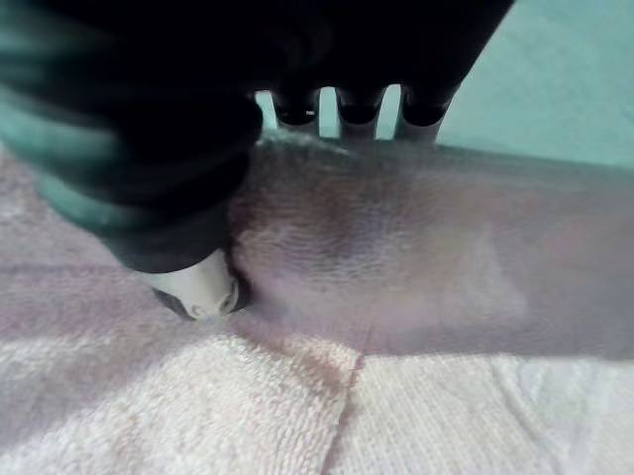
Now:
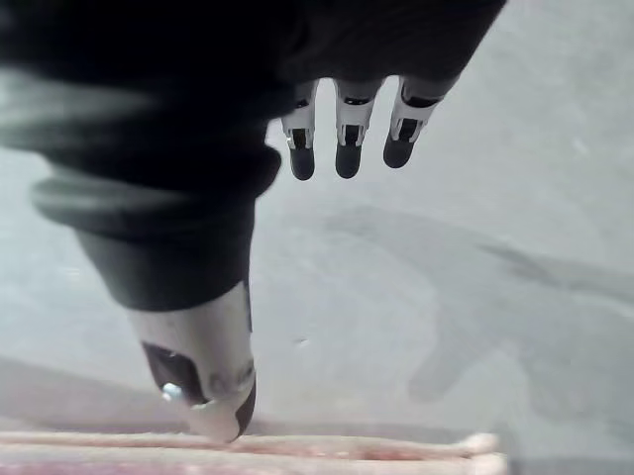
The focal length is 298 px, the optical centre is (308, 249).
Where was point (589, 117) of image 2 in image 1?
out of view
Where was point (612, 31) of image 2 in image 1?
out of view
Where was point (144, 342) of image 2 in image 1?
on the gripper
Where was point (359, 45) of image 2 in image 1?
on the gripper
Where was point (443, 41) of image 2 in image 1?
on the gripper
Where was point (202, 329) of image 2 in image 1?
on the gripper
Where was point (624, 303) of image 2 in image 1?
out of view
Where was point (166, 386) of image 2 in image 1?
on the gripper
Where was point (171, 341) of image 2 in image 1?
on the gripper
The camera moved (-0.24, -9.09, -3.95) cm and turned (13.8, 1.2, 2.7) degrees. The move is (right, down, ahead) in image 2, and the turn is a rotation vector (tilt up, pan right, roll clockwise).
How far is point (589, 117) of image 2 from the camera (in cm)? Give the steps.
Same point in image 1: out of view, so can't triangulate
Depth ≈ 26.6 cm
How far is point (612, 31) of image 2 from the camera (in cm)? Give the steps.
Same point in image 1: out of view, so can't triangulate
Depth ≈ 30.3 cm
